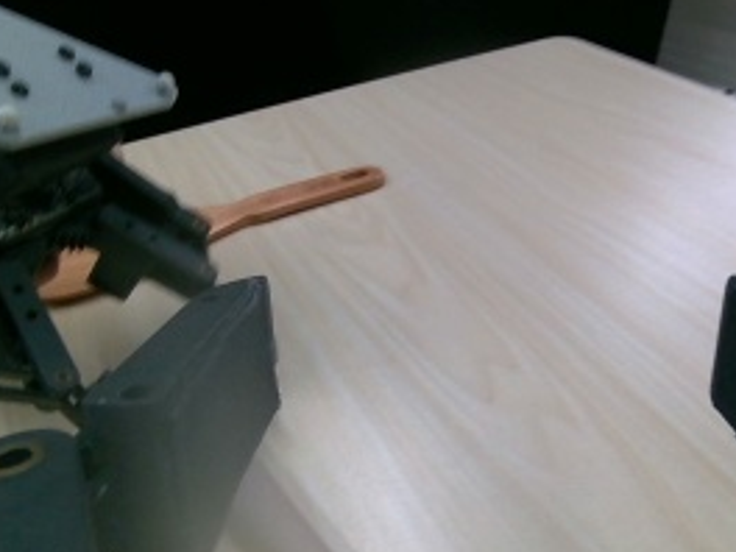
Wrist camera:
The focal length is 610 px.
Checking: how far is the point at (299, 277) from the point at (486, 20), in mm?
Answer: 1106 mm
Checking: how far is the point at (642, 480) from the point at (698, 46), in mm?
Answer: 1622 mm
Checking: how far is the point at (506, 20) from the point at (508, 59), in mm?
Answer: 778 mm
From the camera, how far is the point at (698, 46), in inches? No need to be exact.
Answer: 58 in
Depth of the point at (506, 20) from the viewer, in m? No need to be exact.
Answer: 1.27 m
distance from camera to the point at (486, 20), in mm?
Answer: 1260 mm
